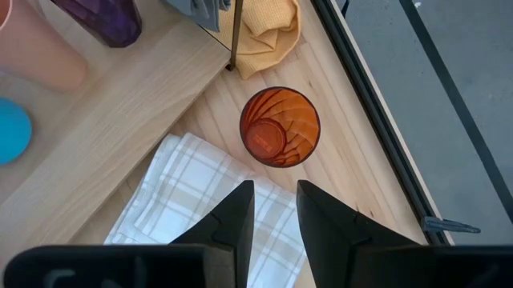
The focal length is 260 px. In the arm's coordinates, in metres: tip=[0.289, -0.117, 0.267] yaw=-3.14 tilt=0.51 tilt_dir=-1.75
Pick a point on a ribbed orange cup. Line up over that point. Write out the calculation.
Ribbed orange cup: pixel (280, 125)
Spot straight below the gripper: (244, 185)
Offset right in the image ~ 0.056 m
Offset up in the image ~ 0.089 m
Image right, in the arm's axes = (cos(yaw), sin(yaw)) = (cos(-3.14), sin(-3.14)) = (-1.000, -0.002)
Image up, in the arm's axes = (-sin(yaw), cos(yaw)) = (0.002, -1.000)
Move = offset right * image right + offset up * image up = 0.056 * (-1.000, -0.002) + 0.089 * (0.002, -1.000) = (-0.056, -0.089) m
Target = tip + move = (0.289, -0.117) + (-0.056, -0.089) = (0.233, -0.206) m
Length of the move = sqrt((-0.056)**2 + (-0.089)**2) = 0.105 m
Lined up before moving (within 0.02 m)? 0.105 >= 0.02, so no
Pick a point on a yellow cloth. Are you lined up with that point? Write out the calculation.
Yellow cloth: pixel (269, 25)
Spot straight below the gripper: (244, 185)
Offset right in the image ~ 0.035 m
Offset up in the image ~ 0.233 m
Image right, in the arm's axes = (cos(yaw), sin(yaw)) = (cos(-3.14), sin(-3.14)) = (-1.000, -0.002)
Image up, in the arm's axes = (-sin(yaw), cos(yaw)) = (0.002, -1.000)
Move = offset right * image right + offset up * image up = 0.035 * (-1.000, -0.002) + 0.233 * (0.002, -1.000) = (-0.035, -0.233) m
Target = tip + move = (0.289, -0.117) + (-0.035, -0.233) = (0.254, -0.350) m
Length of the move = sqrt((-0.035)**2 + (-0.233)**2) = 0.236 m
Lined up (within 0.02 m)? 0.236 >= 0.02, so no
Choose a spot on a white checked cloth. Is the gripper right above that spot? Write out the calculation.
White checked cloth: pixel (195, 173)
Spot straight below the gripper: (244, 185)
Offset right in the image ~ -0.066 m
Offset up in the image ~ 0.016 m
Image right, in the arm's axes = (cos(yaw), sin(yaw)) = (cos(-3.14), sin(-3.14)) = (-1.000, -0.002)
Image up, in the arm's axes = (-sin(yaw), cos(yaw)) = (0.002, -1.000)
Move = offset right * image right + offset up * image up = -0.066 * (-1.000, -0.002) + 0.016 * (0.002, -1.000) = (0.066, -0.016) m
Target = tip + move = (0.289, -0.117) + (0.066, -0.016) = (0.355, -0.133) m
Length of the move = sqrt(0.066**2 + (-0.016)**2) = 0.068 m
Lined up (within 0.02 m)? 0.068 >= 0.02, so no
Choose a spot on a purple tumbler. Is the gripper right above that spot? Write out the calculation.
Purple tumbler: pixel (109, 17)
Spot straight below the gripper: (244, 185)
Offset right in the image ~ -0.152 m
Offset up in the image ~ 0.177 m
Image right, in the arm's axes = (cos(yaw), sin(yaw)) = (cos(-3.14), sin(-3.14)) = (-1.000, -0.002)
Image up, in the arm's axes = (-sin(yaw), cos(yaw)) = (0.002, -1.000)
Move = offset right * image right + offset up * image up = -0.152 * (-1.000, -0.002) + 0.177 * (0.002, -1.000) = (0.152, -0.177) m
Target = tip + move = (0.289, -0.117) + (0.152, -0.177) = (0.441, -0.294) m
Length of the move = sqrt(0.152**2 + (-0.177)**2) = 0.233 m
Lined up (within 0.02 m)? 0.233 >= 0.02, so no
